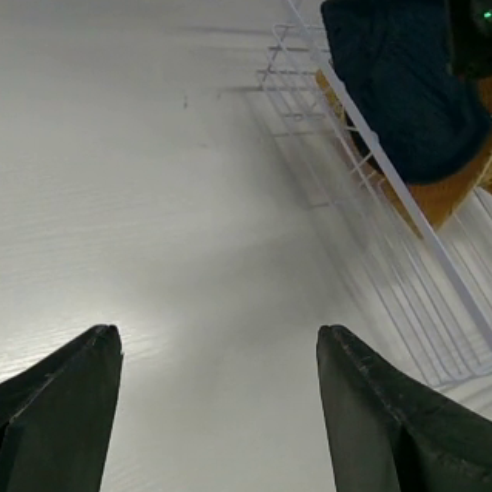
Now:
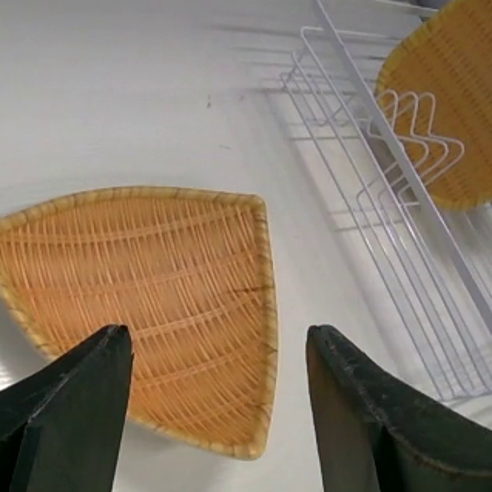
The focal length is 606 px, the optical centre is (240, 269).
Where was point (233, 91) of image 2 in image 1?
[209, 91]
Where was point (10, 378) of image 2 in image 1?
out of view
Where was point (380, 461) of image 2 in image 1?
on the gripper
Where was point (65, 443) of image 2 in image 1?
on the gripper
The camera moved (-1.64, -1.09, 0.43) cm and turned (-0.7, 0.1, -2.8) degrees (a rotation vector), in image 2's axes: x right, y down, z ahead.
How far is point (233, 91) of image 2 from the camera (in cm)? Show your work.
In image 1: (209, 91)
Lens distortion: small
Corrected for the turn = (209, 91) rotated by (0.7, -0.1, 2.8) degrees = (217, 82)
Disparity in x = 217 - 233 = -16 px
Pixels from centre = 217 - 240 = -23 px
Depth = (focal length · move right - pixels from centre · move ahead) / disparity = (606 · (-1.64) - (-23) · 0.43) / (-16) = (-993.84 - (-9.89)) / (-16) = -983.95 / (-16) = 61.5 cm
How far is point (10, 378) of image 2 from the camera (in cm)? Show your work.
In image 1: out of view, so can't triangulate
Depth ≈ 37.6 cm
